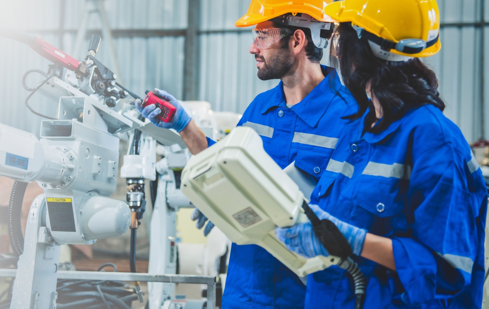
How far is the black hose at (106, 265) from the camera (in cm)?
250.2
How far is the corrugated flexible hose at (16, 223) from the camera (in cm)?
164.1
